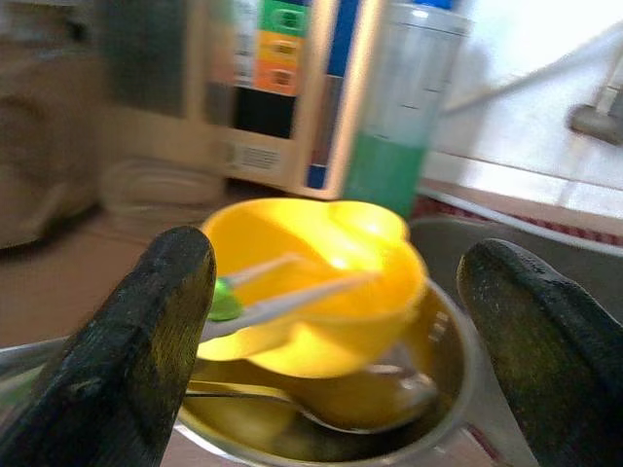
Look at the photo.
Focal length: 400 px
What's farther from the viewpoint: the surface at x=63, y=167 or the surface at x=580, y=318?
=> surface at x=63, y=167
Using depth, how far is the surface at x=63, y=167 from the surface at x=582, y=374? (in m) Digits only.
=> 0.260
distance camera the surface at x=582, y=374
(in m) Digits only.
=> 0.062
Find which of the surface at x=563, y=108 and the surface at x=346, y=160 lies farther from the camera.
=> surface at x=563, y=108
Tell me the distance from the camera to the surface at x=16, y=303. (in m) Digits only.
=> 0.204
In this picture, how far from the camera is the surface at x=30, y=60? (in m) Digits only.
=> 0.193
